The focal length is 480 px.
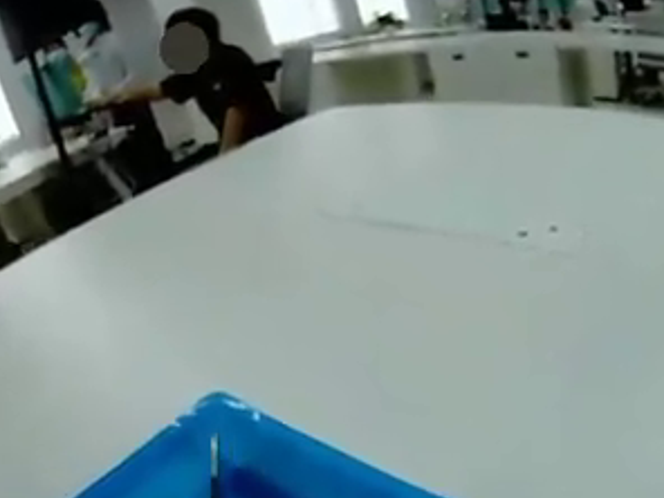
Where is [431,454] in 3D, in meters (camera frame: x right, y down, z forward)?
(0.059, 0.108, 0.237)

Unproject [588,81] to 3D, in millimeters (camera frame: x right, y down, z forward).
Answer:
(1813, -1125, 2762)

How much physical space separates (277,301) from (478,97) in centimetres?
241.5

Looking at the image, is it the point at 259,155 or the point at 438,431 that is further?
the point at 259,155

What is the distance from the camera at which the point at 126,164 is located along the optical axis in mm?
2276

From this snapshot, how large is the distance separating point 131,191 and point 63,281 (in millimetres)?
1821

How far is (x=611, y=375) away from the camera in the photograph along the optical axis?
25.6cm

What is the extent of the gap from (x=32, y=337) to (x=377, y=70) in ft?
10.914

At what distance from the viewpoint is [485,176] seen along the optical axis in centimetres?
58.5

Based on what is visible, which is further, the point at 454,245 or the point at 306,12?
the point at 306,12

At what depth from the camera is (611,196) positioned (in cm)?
47.2

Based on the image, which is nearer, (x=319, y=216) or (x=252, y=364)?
(x=252, y=364)

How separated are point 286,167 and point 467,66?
2030 mm

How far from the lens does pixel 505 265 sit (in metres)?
0.390

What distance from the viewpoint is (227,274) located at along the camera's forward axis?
46.7cm

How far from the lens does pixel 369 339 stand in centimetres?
33.6

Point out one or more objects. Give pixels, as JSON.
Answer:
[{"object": "tweezers", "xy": [211, 481]}]

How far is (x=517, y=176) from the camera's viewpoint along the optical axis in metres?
0.568
